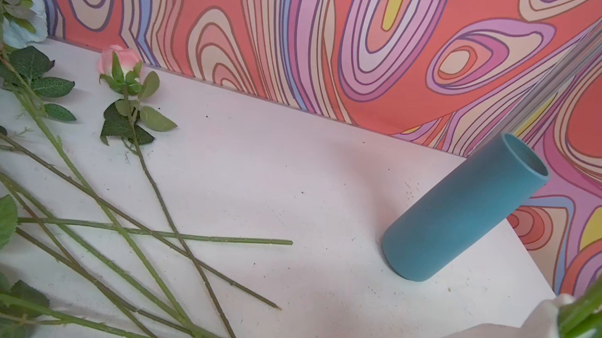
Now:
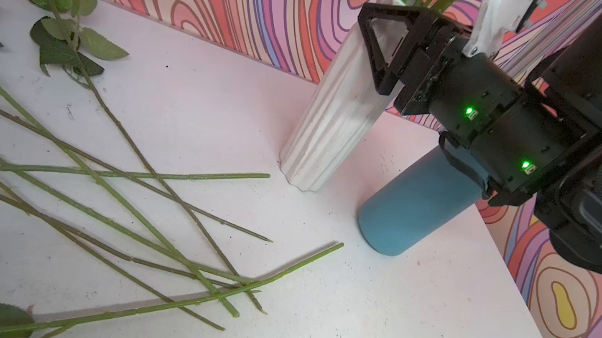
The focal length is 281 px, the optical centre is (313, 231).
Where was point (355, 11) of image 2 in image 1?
[373, 55]
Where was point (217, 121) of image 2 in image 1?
[247, 159]
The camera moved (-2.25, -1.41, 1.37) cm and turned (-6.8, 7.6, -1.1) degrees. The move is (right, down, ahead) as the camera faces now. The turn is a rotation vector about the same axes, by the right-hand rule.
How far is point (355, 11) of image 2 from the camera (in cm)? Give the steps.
Match in image 1: (373, 55)
Lens distortion: small, but non-square pixels can throw off triangulation
Depth ≈ 52.7 cm
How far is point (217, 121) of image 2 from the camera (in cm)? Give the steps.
Match in image 1: (247, 159)
Lens distortion: small, but non-square pixels can throw off triangulation
Depth ≈ 39.9 cm
